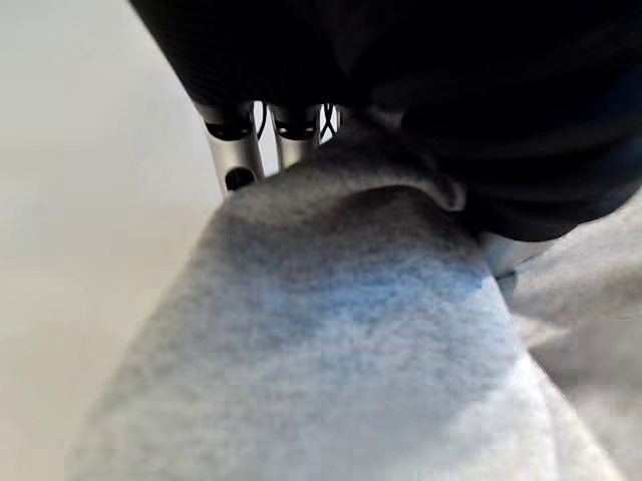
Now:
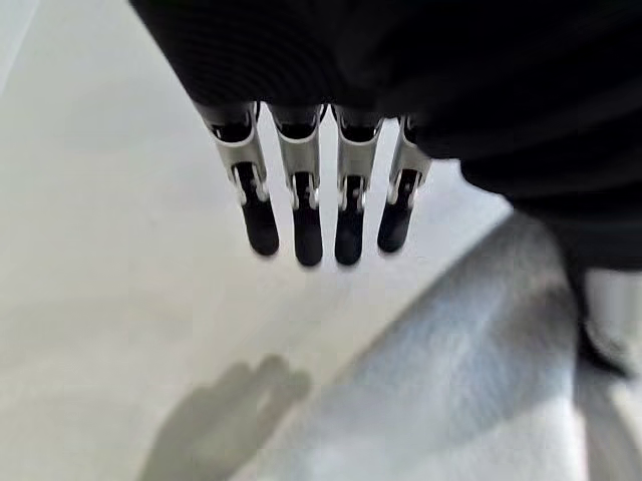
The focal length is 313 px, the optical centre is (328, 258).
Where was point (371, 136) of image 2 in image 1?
moved
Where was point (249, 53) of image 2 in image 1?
on the gripper
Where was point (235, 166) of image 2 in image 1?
on the gripper
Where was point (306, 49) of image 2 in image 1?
on the gripper
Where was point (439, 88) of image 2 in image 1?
on the gripper
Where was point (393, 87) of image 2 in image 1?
on the gripper
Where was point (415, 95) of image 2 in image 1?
on the gripper
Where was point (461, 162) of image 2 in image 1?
on the gripper
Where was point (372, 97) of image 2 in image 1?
on the gripper
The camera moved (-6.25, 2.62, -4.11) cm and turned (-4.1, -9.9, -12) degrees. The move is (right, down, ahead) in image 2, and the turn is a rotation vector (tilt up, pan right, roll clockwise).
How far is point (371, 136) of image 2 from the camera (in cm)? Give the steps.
Same point in image 1: it moved, so can't triangulate
Depth by eye ≈ 12.7 cm
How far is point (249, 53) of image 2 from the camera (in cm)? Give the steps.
Same point in image 1: it moves with the camera, so can't triangulate
Depth by eye ≈ 6.2 cm
